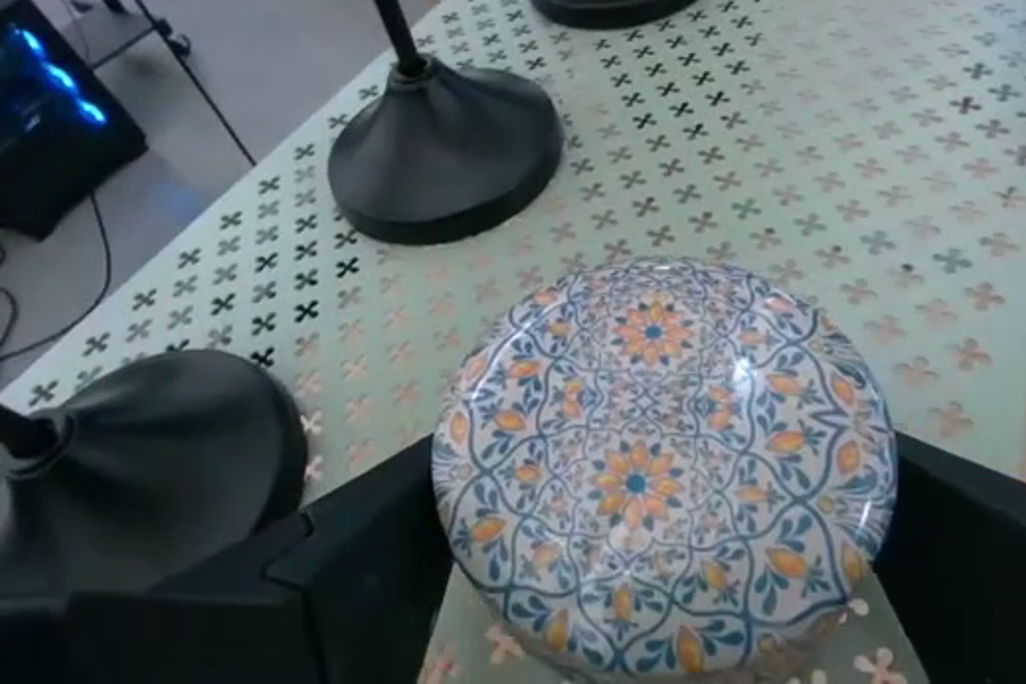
Tell me how wide the bases is. Use cm. Roughly is fine. Spell it out.
=> six centimetres
Quick one: depth of the bases in cm? Roughly is fine. Spell it out.
=> sixteen centimetres
